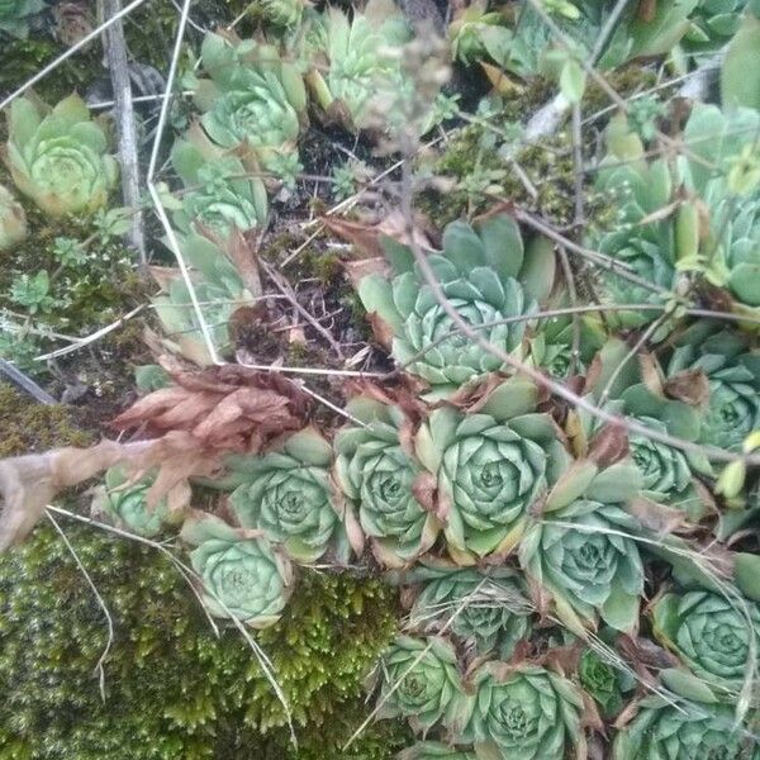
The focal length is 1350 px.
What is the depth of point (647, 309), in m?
0.437
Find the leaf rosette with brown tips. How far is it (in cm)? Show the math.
Position in the image: (469, 290)
Edge pixels: (390, 346), (550, 245)
Size in the image = √((550 - 390)² + (346 - 245)²) = 189 px
Real size ≈ 6.2 cm
Depth = focal length · real size / size in the image = 1350 · 6.2 / 189 = 44.3 cm
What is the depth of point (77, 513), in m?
0.453
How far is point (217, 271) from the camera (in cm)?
46.5
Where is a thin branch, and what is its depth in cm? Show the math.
Position in the image: (98, 598)
Edge pixels: (50, 509), (103, 699)
Size in the image = √((103 - 50)² + (699 - 509)²) = 197 px
Real size ≈ 6.4 cm
Depth = focal length · real size / size in the image = 1350 · 6.4 / 197 = 43.9 cm
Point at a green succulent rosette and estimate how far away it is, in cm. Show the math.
Position in the image: (633, 228)
Edge pixels: (621, 117), (636, 324)
Size in the image = √((636 - 621)² + (324 - 117)²) = 208 px
Real size ≈ 6.8 cm
Depth = focal length · real size / size in the image = 1350 · 6.8 / 208 = 44.1 cm
